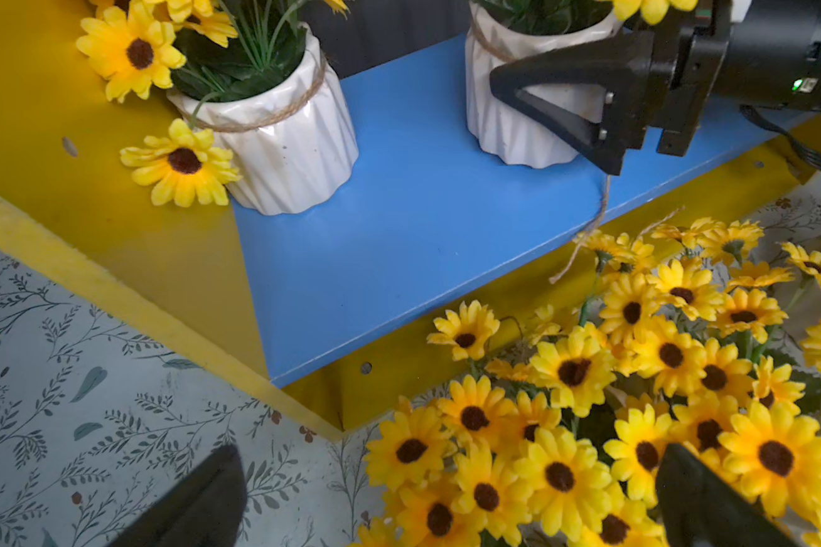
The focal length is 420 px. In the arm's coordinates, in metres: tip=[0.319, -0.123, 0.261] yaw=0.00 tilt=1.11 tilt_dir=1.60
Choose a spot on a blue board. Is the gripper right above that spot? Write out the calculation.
Blue board: pixel (437, 219)
Where the gripper would land: (465, 504)
Error right in the image ≈ -0.013 m
Error up in the image ≈ 0.143 m
Image right, in the arm's axes = (cos(yaw), sin(yaw)) = (cos(0.00), sin(0.00)) = (1.000, 0.000)
Image up, in the arm's axes = (-sin(yaw), cos(yaw)) = (0.000, 1.000)
Move = error right × image right + error up × image up = -0.013 × (1.000, 0.000) + 0.143 × (0.000, 1.000) = (-0.013, 0.143) m
Goal = tip + move = (0.319, -0.123) + (-0.013, 0.143) = (0.306, 0.020) m
Length of the move = √((-0.013)² + 0.143²) = 0.144 m
Lined up (within 0.02 m)? 0.144 ≥ 0.02, so no
